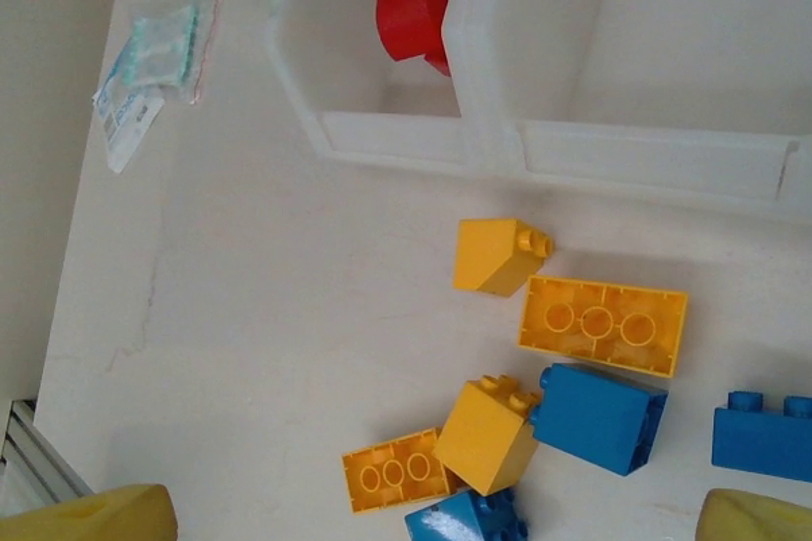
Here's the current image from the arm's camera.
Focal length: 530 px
In the wrist camera image, does the blue block at [787, 444] need to be moved right or left to be at the blue lego at [598, 417]?

left

Would the fingertips undershoot the level of the blue lego at [598, 417] were the gripper moved 4 cm forward along its axis? Answer yes or no.

yes

